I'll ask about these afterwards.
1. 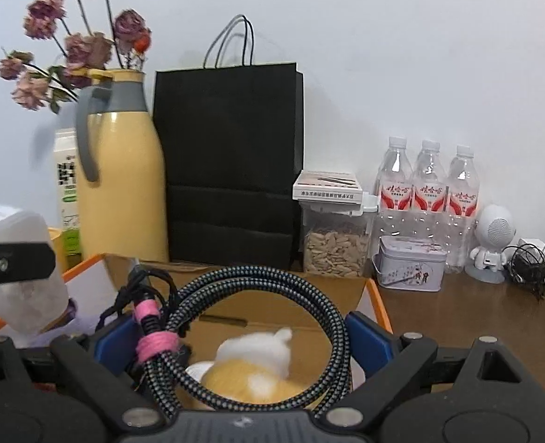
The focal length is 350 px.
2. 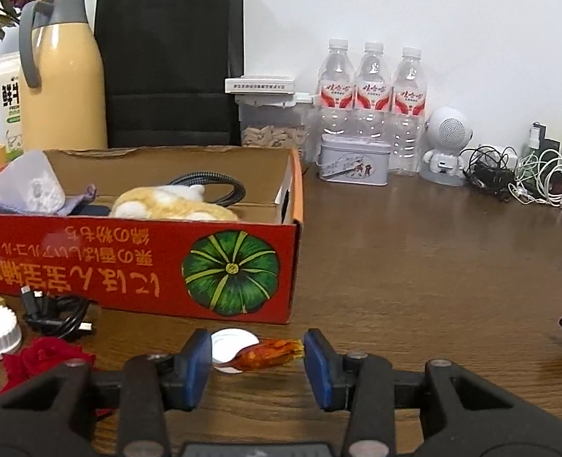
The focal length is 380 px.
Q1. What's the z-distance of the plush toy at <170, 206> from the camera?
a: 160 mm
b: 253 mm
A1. b

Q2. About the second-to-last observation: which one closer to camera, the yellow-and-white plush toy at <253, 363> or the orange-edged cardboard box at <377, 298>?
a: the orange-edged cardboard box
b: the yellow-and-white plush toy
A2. b

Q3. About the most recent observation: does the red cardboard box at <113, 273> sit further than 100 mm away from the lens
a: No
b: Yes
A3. b

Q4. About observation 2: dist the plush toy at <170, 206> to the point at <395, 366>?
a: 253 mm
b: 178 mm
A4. b

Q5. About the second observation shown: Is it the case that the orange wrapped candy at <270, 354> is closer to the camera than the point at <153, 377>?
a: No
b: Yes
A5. a

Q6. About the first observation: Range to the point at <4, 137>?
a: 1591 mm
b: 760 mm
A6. b

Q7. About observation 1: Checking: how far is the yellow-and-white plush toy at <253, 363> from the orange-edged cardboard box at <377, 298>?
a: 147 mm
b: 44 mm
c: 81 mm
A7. a

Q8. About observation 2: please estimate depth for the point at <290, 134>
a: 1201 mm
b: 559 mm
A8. b

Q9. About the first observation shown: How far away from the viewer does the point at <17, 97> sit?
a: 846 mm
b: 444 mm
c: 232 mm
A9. b

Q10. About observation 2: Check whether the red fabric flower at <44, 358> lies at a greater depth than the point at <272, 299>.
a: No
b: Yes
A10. a

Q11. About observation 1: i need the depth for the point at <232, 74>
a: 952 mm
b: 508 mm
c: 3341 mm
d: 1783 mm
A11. b

